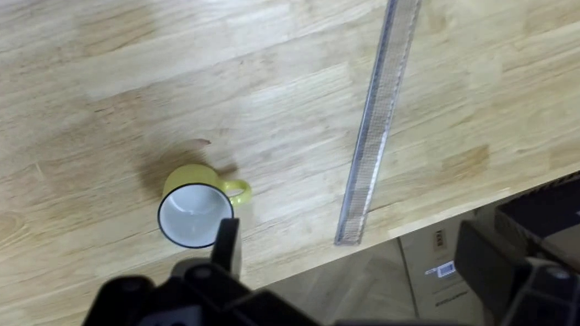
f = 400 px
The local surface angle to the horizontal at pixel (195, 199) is 5 degrees.
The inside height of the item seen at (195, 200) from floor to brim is 3.1 inches.
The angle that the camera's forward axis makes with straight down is 26 degrees.
